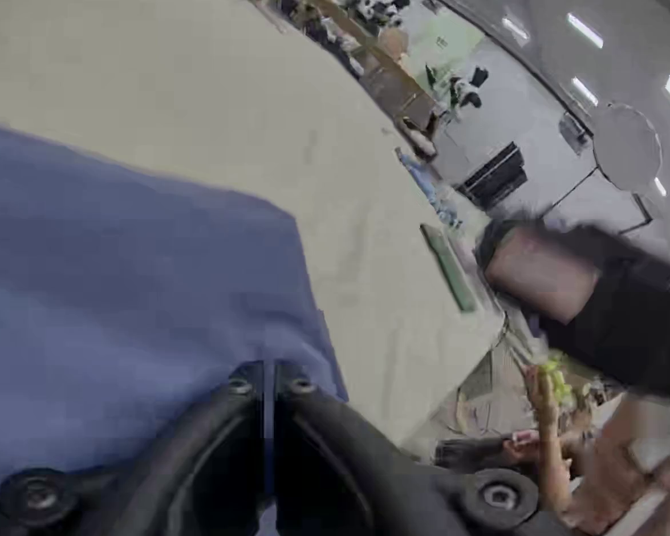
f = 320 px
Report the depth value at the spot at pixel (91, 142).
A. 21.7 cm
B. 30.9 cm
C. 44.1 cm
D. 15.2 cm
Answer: D.
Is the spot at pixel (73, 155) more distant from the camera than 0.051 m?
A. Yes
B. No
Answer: A.
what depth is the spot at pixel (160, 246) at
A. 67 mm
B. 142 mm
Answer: B.
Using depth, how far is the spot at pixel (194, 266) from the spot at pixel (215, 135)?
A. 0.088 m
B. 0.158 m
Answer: B.
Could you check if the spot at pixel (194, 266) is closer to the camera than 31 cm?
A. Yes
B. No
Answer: A.
